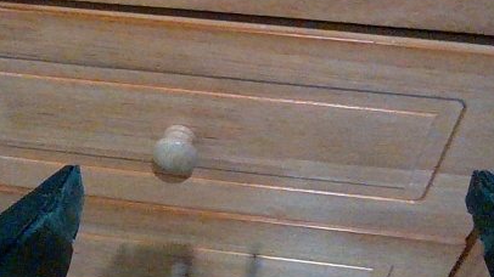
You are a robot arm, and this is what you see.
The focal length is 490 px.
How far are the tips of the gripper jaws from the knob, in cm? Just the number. 17.8
